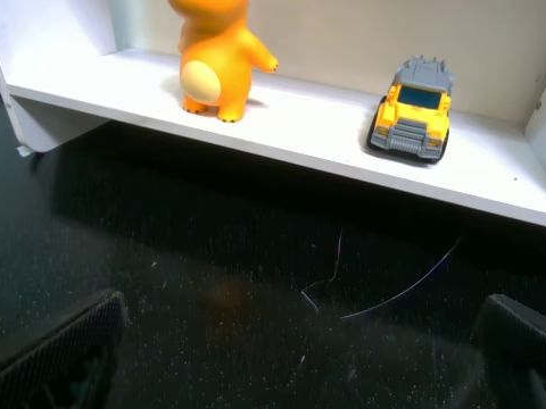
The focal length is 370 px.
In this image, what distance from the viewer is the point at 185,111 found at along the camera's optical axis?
0.355m

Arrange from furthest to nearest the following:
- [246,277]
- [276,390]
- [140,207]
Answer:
[140,207] > [246,277] > [276,390]

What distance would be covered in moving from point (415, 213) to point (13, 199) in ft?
1.384

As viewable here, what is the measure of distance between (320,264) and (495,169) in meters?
0.172

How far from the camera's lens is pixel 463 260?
347 mm

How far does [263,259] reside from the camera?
329 mm

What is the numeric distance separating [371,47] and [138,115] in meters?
0.271

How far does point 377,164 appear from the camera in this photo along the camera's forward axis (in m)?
0.301

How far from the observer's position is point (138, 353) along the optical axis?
0.244m

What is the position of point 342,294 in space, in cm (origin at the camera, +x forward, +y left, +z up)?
(30.1, -5.8, -7.4)

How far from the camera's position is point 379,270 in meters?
0.327

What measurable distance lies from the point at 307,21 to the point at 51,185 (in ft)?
1.121

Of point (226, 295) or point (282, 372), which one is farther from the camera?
point (226, 295)

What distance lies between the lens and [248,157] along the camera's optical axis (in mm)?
483

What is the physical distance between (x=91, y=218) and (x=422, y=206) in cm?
35.1

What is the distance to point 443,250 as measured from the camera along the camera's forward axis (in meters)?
0.356

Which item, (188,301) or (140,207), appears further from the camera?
(140,207)

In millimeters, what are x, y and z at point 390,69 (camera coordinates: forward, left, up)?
(429, -139, 158)

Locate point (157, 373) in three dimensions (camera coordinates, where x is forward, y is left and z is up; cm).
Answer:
(23.5, 7.3, -10.8)

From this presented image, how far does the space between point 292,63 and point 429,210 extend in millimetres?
246

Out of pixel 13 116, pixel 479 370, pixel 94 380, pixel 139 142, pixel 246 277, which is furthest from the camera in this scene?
pixel 139 142

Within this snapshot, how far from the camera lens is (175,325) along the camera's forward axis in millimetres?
265

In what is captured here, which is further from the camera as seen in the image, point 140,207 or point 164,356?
point 140,207
